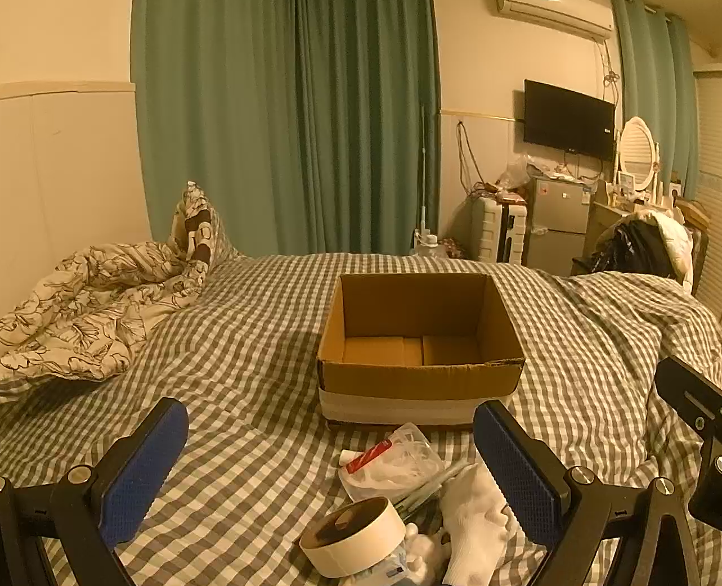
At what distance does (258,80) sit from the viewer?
53.80 inches

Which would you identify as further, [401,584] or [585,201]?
[585,201]

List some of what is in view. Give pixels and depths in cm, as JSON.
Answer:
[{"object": "small fridge", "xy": [560, 222], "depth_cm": 177.0}, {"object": "crumpled floral quilt", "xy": [79, 306], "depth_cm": 49.6}, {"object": "red label", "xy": [370, 457], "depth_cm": 30.2}, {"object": "white sock", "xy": [476, 534], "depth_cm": 20.9}]

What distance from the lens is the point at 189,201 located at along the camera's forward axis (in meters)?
0.637

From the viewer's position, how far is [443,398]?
0.339 meters

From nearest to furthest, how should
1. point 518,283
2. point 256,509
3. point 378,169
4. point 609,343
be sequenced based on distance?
1. point 256,509
2. point 609,343
3. point 518,283
4. point 378,169

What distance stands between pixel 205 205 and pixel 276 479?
56.4cm

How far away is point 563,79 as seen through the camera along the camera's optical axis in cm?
170.7

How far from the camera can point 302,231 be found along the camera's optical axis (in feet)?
7.630

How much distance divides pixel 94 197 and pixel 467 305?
75.5cm

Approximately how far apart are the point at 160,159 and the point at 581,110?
2.392 m

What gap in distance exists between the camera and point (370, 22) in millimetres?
1805

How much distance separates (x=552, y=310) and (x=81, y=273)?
2.919 ft

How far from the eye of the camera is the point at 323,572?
193 mm

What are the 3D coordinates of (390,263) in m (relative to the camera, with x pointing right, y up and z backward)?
(0.065, 0.064, -0.753)

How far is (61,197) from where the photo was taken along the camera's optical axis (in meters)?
0.459

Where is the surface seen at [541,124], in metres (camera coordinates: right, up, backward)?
(1.195, 1.090, -1.840)

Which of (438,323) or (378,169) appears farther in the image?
(378,169)
